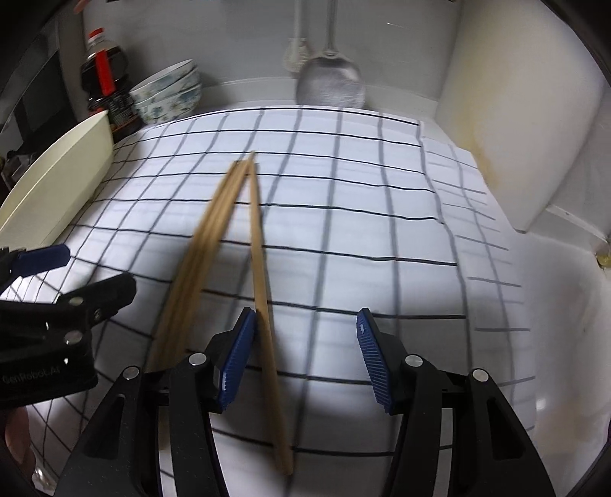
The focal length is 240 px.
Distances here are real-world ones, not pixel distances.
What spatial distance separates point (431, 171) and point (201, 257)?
23.0cm

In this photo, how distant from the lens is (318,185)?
0.189m

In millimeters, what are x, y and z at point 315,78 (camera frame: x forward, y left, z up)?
(234, -11, 232)

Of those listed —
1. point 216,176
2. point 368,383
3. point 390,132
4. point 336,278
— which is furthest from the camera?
point 390,132

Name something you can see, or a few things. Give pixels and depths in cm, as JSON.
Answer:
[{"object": "splayed chopstick", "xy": [264, 298], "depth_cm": 13.1}]

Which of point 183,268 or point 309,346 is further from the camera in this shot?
point 183,268

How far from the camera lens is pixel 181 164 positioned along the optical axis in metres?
0.216

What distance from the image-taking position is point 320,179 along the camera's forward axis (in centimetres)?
19.4

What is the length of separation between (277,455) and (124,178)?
315mm

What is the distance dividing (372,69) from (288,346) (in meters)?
0.411

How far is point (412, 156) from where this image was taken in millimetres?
216

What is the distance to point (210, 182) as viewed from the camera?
0.639 ft

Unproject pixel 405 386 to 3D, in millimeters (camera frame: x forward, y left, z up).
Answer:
(66, -33, -42)

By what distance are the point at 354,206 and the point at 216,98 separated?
1.168 ft

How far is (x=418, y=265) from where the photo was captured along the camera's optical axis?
142 millimetres

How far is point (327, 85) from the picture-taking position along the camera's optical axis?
239 mm

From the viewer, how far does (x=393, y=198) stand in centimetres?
18.0

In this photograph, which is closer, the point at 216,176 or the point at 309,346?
the point at 309,346
